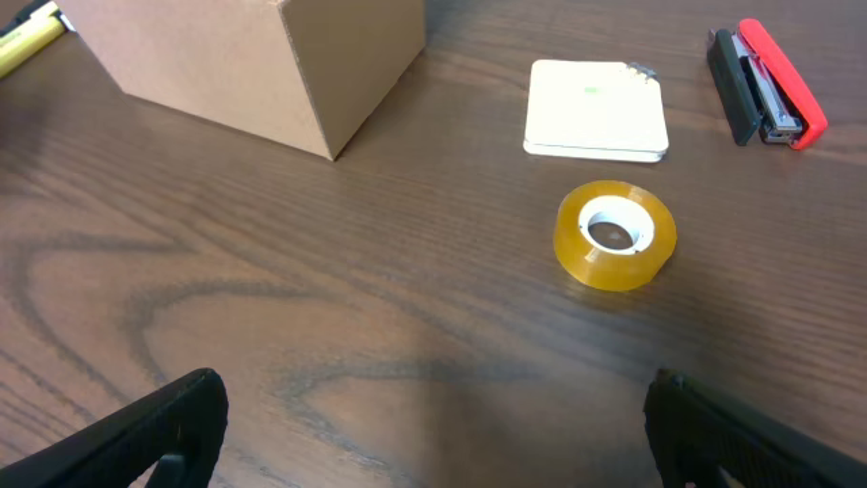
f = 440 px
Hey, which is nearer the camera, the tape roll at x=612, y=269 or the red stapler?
The tape roll
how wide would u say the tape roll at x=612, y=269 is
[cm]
Approximately 5.4 centimetres
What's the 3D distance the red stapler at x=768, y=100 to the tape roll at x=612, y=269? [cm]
Approximately 15.6 centimetres
